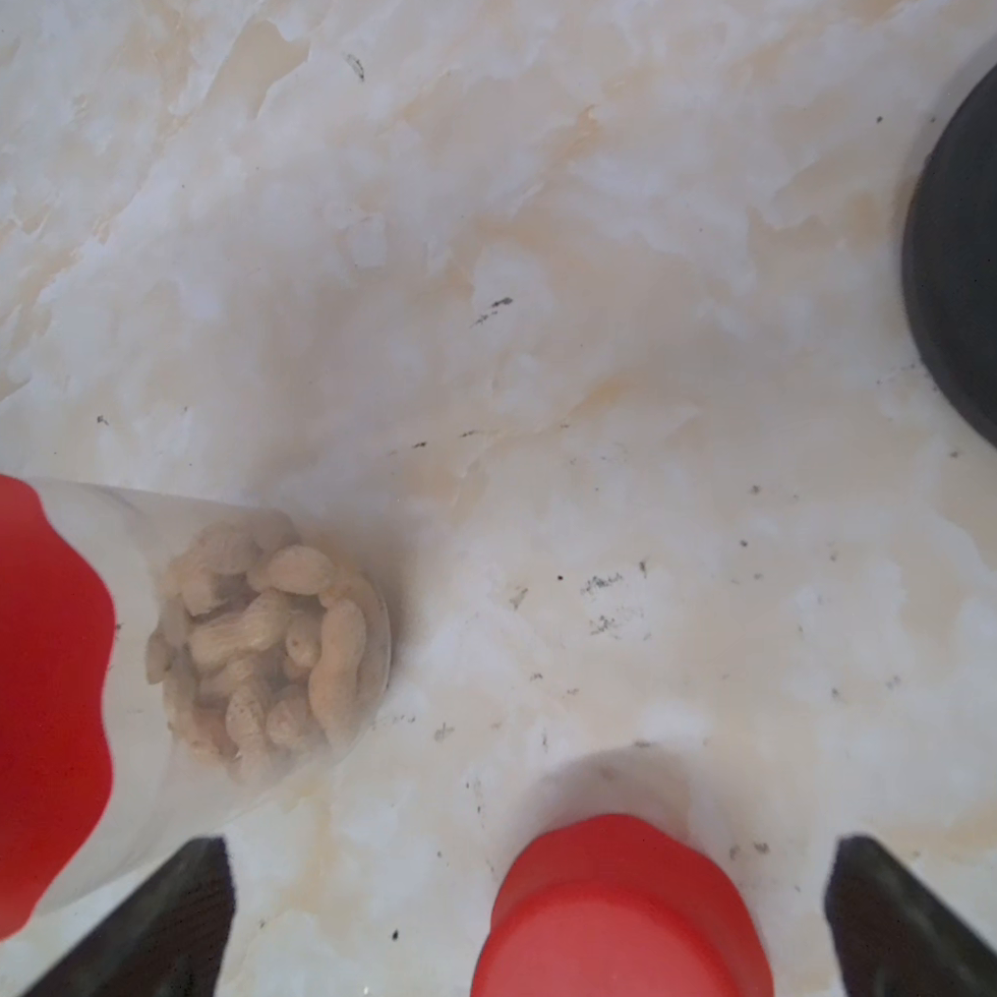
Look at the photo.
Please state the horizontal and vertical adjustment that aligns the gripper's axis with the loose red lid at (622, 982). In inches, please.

The gripper should go 0.8 in to the right and 2.4 in down.

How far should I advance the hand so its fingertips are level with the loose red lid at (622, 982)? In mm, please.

24 mm forward.

